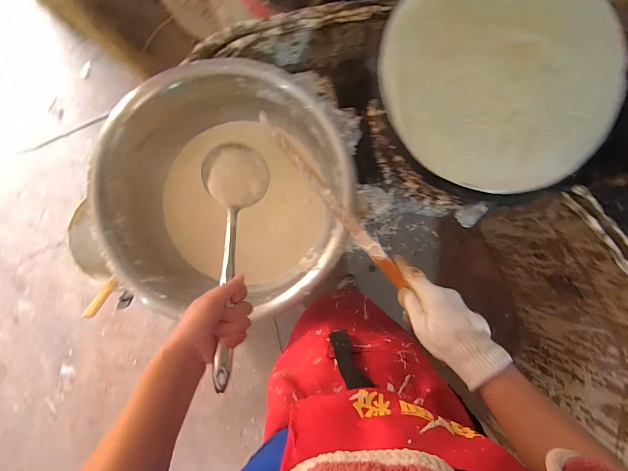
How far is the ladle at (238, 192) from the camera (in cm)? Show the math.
Edge pixels: (222, 144), (222, 393)
Physical size ≈ 34.6 cm
Size in pixels = 393 − 144 = 249 px
Focal length ≈ 320 px
Distance from the camera = focal length × physical size / size in pixels = 320 × 34.6 / 249 = 44.5 cm
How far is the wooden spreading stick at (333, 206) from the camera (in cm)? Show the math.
Edge pixels: (259, 115), (404, 288)
Physical size ≈ 32.0 cm
Size in pixels = √((404 − 259)² + (288 − 115)²) = 226 px
Distance from the camera = focal length × physical size / size in pixels = 320 × 32.0 / 226 = 45.3 cm
